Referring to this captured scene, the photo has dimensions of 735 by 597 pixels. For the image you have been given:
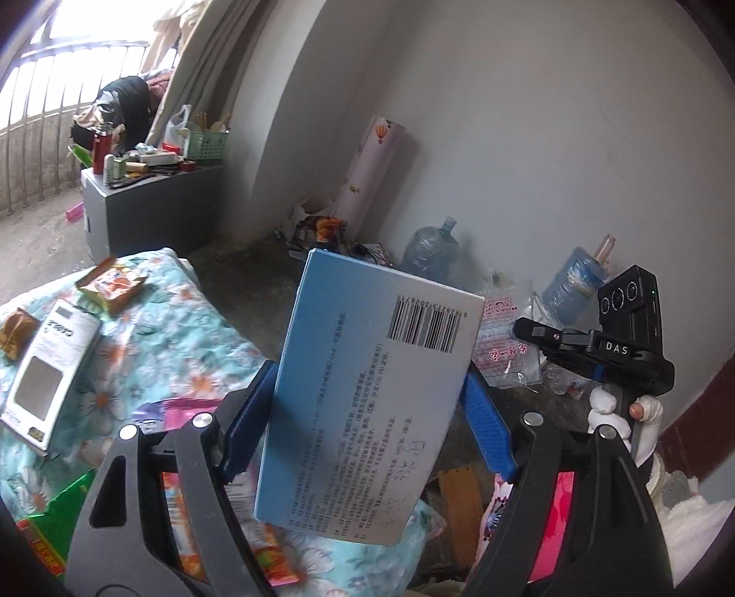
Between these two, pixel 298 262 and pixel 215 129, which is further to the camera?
pixel 298 262

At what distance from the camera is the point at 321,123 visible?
1.274 m

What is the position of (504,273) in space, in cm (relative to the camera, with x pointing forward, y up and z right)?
(148.7, 10.6, 77.3)

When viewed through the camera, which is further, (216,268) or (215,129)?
(216,268)

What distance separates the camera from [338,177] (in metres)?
1.603

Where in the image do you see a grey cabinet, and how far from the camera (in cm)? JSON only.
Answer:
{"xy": [152, 211], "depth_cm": 77.7}

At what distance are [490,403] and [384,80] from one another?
67.01 inches

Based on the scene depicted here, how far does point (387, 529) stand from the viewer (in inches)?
3.74

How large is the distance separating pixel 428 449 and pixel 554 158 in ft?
5.201

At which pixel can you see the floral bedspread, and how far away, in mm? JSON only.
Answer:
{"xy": [184, 331], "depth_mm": 298}

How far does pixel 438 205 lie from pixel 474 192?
213mm

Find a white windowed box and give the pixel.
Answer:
[51,372]

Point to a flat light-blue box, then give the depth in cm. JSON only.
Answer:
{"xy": [368, 400], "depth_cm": 10.0}

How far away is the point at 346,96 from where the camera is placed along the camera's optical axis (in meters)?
1.292

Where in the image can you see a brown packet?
(16, 333)

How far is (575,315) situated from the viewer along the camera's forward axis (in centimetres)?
120.5

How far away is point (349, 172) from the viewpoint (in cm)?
137.0

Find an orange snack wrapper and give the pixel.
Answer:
(113, 283)

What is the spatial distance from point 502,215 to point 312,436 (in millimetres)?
1539

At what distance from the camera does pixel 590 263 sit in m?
1.079

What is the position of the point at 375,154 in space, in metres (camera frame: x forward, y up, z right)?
(1.269, 0.679, 0.029)

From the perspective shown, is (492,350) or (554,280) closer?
(492,350)

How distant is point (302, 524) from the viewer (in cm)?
9.1
